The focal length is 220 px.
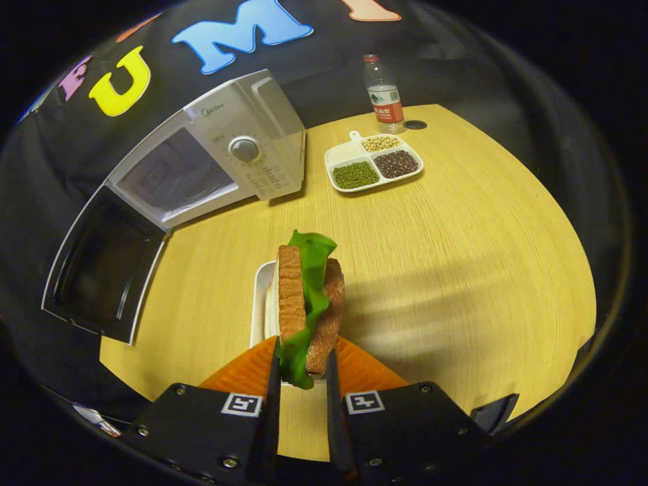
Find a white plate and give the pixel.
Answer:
(261,296)

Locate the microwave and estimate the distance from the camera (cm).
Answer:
(217,163), 32.3 cm

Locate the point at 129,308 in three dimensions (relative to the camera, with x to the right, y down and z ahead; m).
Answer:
(-0.425, 0.166, 0.309)

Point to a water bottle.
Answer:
(384, 91)

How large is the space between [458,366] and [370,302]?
13.0cm

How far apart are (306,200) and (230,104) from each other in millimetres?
215

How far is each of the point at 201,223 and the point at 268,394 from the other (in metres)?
0.469

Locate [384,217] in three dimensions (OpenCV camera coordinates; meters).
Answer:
(0.082, -0.039, 0.282)

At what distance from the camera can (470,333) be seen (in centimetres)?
16.3

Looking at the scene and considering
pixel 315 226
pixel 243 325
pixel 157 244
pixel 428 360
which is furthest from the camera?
pixel 157 244

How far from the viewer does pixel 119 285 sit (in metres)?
0.301

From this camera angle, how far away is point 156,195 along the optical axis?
37.1 cm

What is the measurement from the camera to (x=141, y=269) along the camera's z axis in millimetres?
365

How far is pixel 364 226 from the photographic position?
28.5 cm

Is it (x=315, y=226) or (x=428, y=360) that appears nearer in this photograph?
(x=428, y=360)

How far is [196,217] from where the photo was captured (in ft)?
1.527

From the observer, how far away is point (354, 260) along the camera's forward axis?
259 millimetres

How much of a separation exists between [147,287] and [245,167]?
15.43 inches

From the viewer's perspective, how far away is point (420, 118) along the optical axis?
41.6cm

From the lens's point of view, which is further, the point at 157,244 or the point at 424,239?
the point at 157,244
